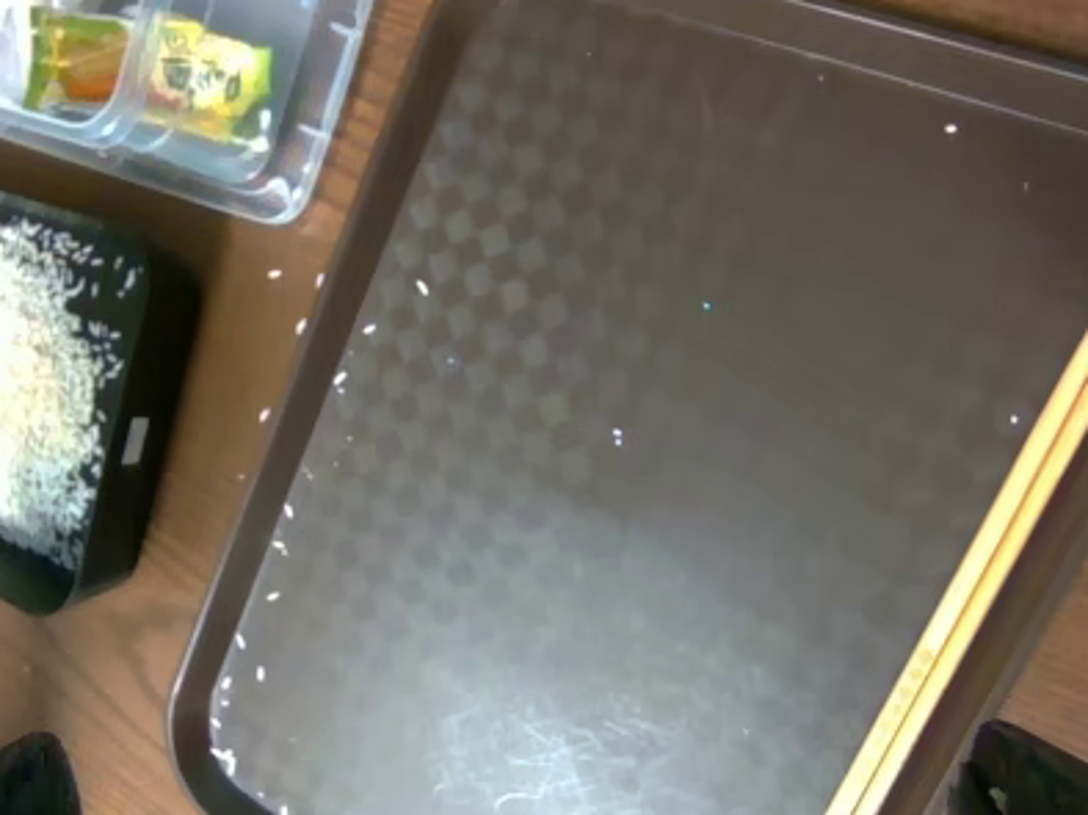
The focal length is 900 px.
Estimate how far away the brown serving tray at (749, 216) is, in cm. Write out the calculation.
Actual size ≈ 30.6 cm
Edges: (308, 347), (1039, 624)
Size in pixels = sqrt((1039 - 308)^2 + (624 - 347)^2) = 782 px
Depth = focal length * actual size / size in pixels = 900 * 30.6 / 782 = 35.2 cm
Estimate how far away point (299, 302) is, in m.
0.409
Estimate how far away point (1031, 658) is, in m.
0.304
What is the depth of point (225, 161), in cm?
41.2
